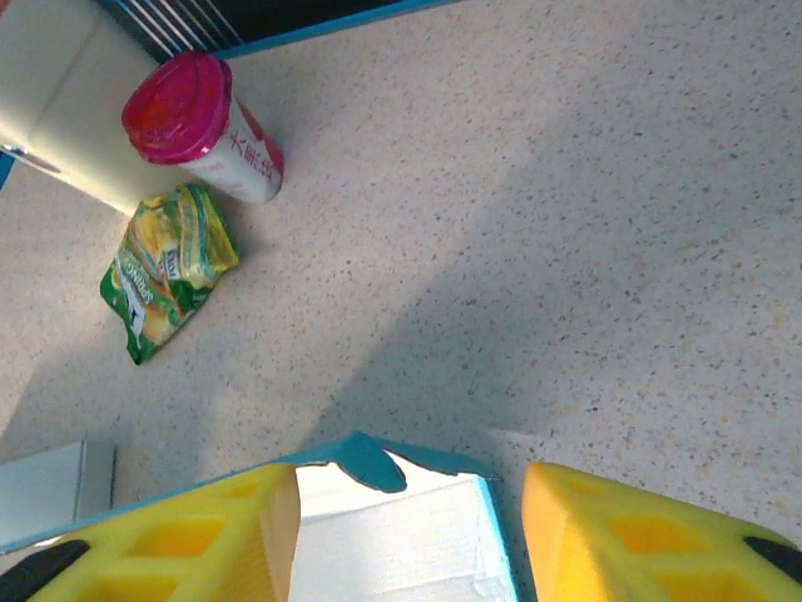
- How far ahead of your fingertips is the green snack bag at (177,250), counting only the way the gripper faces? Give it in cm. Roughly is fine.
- approximately 31 centimeters
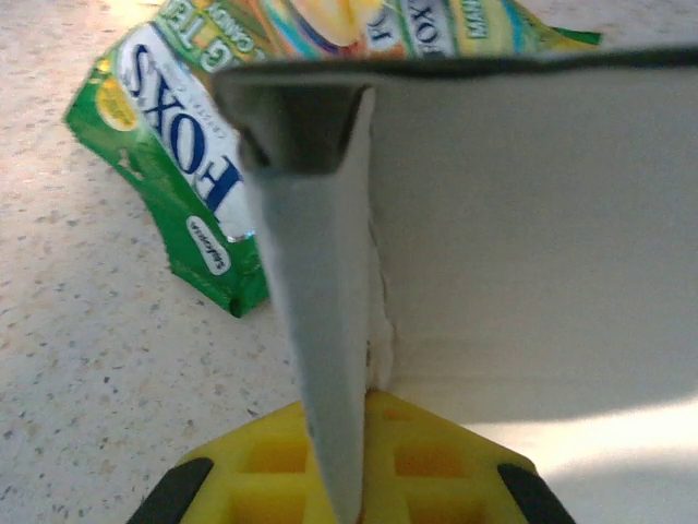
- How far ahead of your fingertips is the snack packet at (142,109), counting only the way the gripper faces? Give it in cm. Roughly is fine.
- approximately 10 centimeters
